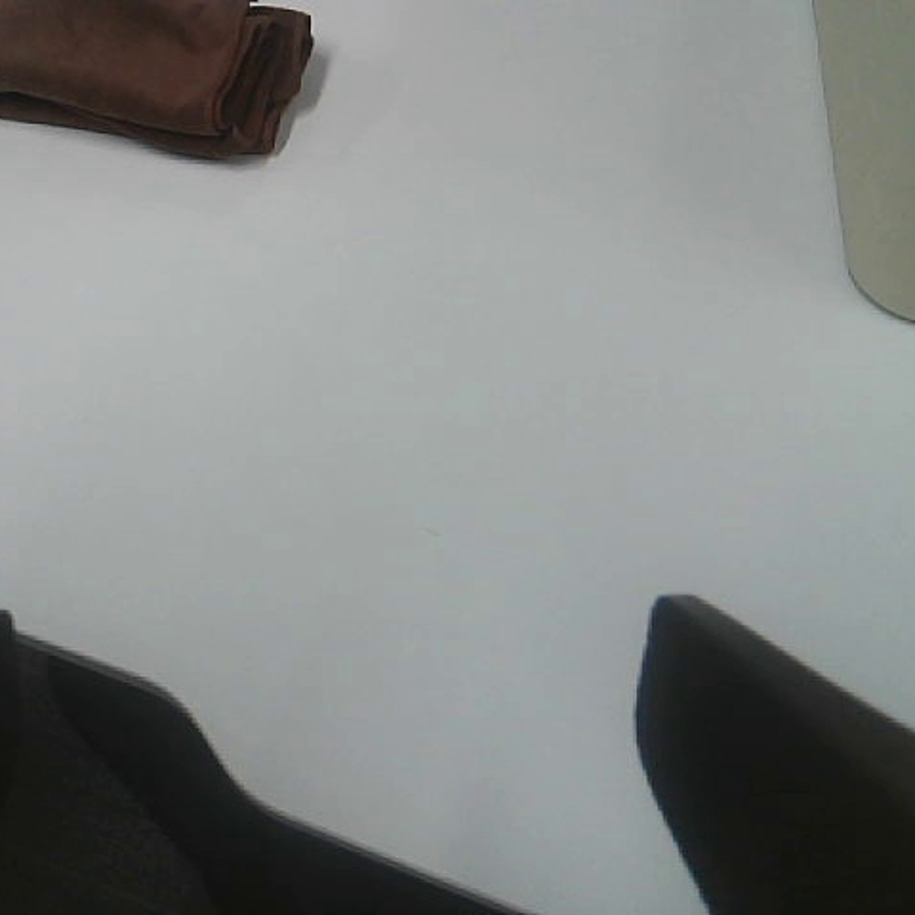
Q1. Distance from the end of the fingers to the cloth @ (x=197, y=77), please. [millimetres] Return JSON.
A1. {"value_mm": 413}

